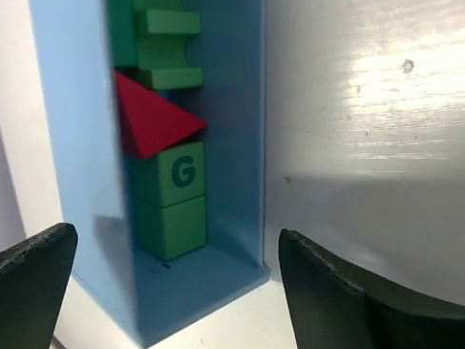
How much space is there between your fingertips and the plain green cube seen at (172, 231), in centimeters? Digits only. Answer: 4
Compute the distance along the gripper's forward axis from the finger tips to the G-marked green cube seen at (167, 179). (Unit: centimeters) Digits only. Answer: 4
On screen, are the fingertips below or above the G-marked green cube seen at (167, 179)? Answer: below
